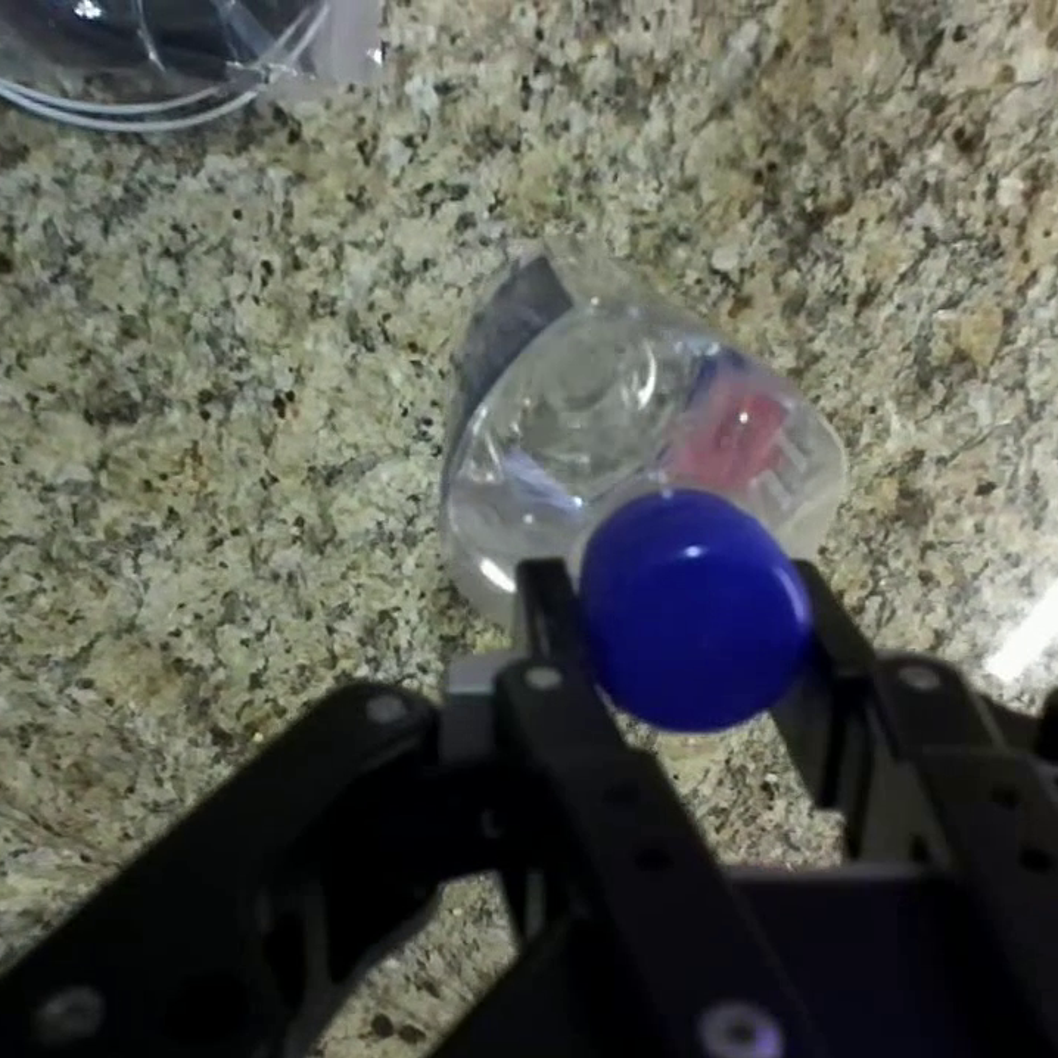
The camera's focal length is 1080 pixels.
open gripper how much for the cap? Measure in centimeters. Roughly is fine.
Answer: 3 centimeters
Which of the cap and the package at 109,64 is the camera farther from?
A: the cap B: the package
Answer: B
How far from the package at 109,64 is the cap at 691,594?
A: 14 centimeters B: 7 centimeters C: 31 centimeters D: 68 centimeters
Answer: C
